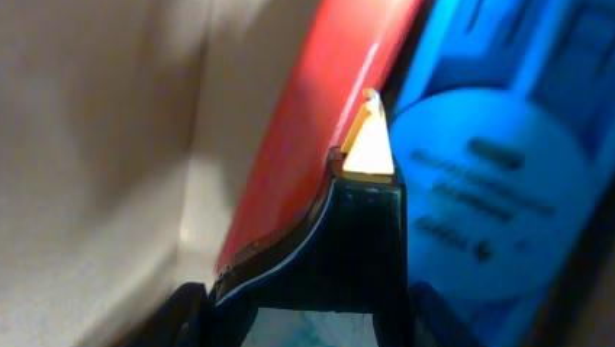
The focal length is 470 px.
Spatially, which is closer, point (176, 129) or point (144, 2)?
point (144, 2)

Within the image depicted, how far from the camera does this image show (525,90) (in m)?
0.106

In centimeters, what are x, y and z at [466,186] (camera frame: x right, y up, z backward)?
(3.8, -0.3, -11.4)

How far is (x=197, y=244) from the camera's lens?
183 mm

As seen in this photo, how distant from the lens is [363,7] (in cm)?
10.3

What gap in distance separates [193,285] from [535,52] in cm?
8.8

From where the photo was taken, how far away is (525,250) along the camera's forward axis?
11.4 cm

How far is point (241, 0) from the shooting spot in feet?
0.491

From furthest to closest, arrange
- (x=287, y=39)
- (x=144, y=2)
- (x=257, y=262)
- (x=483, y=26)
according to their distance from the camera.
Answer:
(x=287, y=39) > (x=144, y=2) > (x=483, y=26) > (x=257, y=262)

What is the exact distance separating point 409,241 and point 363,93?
0.044 meters

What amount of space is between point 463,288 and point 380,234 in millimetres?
54

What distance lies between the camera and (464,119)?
0.363 feet

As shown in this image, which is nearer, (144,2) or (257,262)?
(257,262)

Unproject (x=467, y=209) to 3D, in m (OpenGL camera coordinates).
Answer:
(0.039, -0.009, -0.116)

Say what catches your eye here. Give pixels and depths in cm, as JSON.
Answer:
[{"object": "blue package", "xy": [541, 99], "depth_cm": 10.5}]

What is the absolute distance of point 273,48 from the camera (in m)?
0.151

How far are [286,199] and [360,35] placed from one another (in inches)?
1.68

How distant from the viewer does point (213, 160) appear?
0.171 metres
